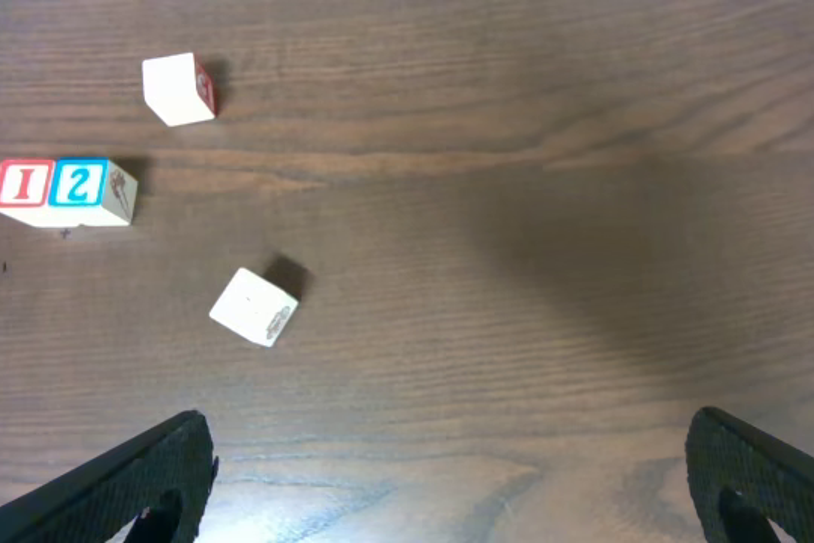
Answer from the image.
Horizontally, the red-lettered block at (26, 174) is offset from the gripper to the left.
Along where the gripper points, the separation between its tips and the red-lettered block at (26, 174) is 19.6 cm.
